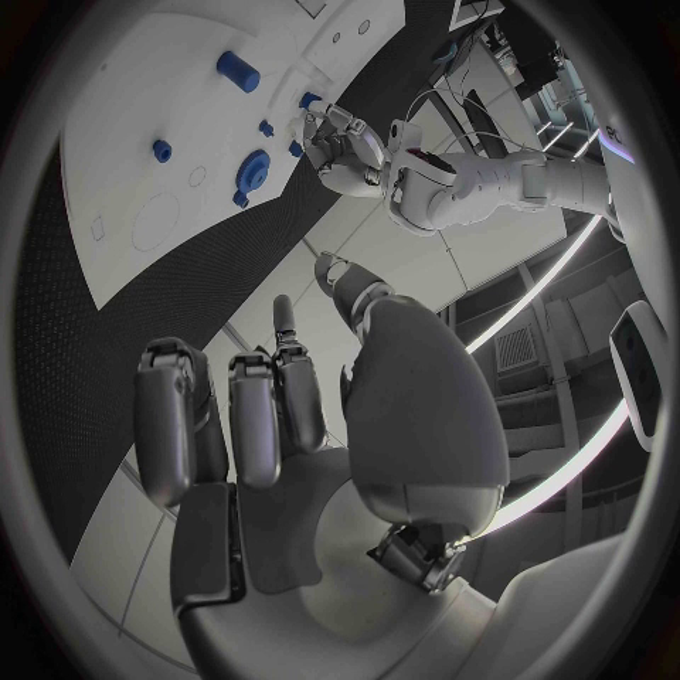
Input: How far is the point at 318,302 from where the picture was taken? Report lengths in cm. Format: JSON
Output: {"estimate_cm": 117.1}
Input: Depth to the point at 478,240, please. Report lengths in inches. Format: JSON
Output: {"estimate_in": 46.5}
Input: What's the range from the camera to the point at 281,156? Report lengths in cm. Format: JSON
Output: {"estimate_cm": 27.2}
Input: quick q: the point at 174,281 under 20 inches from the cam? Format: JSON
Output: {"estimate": true}
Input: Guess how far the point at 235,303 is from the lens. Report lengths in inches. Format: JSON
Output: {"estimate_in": 30.8}
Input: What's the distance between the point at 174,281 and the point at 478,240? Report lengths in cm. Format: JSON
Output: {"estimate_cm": 177.5}
